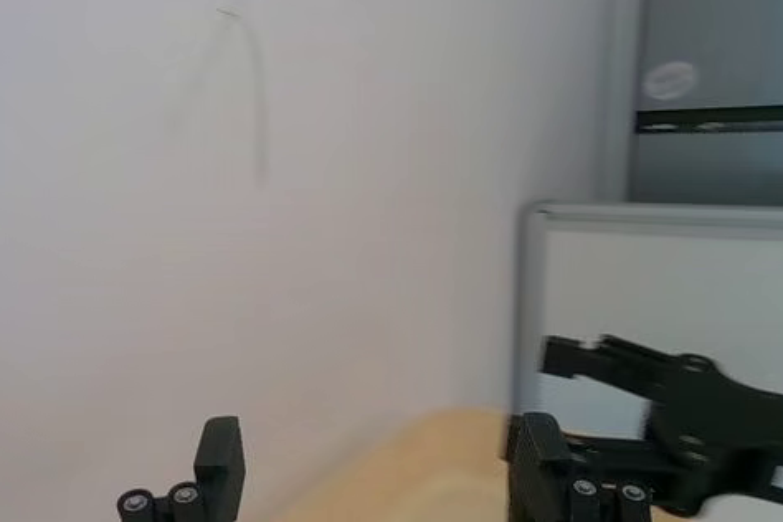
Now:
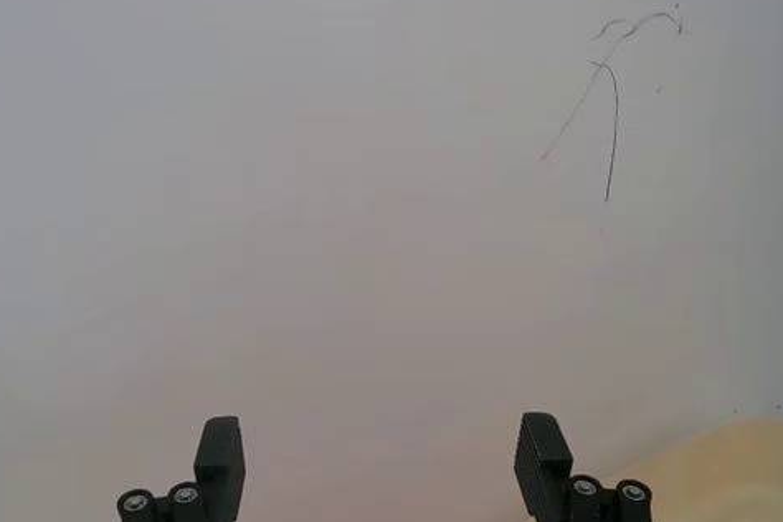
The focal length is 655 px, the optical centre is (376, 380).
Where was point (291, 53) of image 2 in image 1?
out of view
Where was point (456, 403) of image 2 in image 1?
[89, 443]
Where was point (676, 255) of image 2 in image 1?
[350, 241]
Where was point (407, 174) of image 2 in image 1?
out of view
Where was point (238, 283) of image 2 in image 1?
out of view
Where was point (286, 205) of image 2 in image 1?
out of view
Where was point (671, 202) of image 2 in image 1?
[338, 183]
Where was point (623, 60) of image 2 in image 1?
[260, 13]
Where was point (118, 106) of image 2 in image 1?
out of view
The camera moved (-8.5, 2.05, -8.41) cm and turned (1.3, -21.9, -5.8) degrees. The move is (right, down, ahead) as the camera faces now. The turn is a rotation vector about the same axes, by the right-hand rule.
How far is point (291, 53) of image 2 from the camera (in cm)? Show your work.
Match in image 1: out of view, so can't triangulate
Estimated depth ≈ 39.4 cm
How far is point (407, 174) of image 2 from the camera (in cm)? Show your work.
Match in image 1: out of view, so can't triangulate
Estimated depth ≈ 45.7 cm
